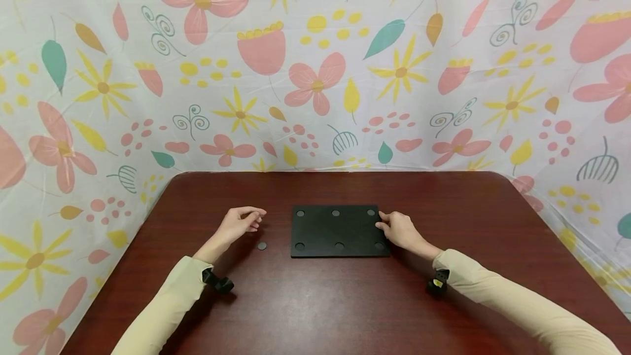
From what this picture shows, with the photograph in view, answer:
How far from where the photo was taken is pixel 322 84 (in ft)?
1.667

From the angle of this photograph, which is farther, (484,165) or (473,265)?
(484,165)

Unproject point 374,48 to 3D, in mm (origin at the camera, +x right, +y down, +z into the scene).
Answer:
(131, -278, 453)

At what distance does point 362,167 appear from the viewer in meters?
0.701

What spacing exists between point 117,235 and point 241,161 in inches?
13.78

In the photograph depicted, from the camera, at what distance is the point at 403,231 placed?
18.63 inches

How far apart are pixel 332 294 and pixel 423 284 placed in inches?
7.30

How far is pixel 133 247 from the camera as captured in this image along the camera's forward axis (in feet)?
1.780

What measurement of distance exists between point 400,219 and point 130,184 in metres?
0.637

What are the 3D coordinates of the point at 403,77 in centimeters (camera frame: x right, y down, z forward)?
(20.5, -23.8, 49.8)

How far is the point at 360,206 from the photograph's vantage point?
2.012ft

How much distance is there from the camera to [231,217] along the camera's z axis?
488 millimetres

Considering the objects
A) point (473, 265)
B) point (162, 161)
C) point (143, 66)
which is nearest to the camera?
point (473, 265)

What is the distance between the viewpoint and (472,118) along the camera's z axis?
573mm

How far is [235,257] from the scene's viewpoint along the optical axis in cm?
53.1

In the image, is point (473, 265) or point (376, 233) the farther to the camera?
point (376, 233)

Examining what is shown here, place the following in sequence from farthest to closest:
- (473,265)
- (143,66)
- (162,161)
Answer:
(162,161), (143,66), (473,265)

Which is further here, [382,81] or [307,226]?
[307,226]

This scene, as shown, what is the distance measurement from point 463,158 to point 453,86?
0.290m

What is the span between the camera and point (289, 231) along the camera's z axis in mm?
566

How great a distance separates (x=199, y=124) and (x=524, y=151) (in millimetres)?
875

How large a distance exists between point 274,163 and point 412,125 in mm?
395

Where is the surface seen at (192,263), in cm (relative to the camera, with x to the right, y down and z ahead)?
(-19.5, 16.1, 39.8)
